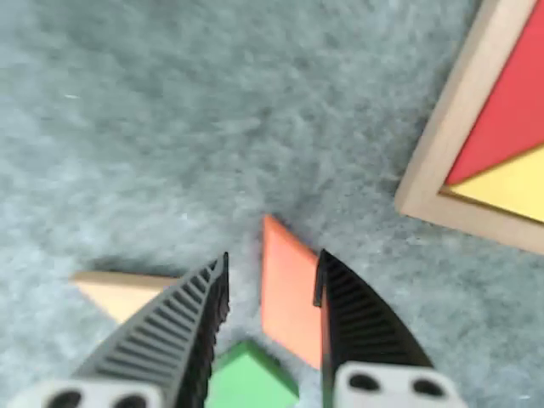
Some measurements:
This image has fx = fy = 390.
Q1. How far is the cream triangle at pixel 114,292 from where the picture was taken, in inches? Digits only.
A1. 5.2

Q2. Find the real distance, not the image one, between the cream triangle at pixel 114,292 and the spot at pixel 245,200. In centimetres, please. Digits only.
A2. 5.4

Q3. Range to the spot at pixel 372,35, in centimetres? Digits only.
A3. 10.7

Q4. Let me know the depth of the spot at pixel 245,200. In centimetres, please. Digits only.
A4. 12.7

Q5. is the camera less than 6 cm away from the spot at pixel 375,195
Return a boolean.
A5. False

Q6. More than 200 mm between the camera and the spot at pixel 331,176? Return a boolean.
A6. False

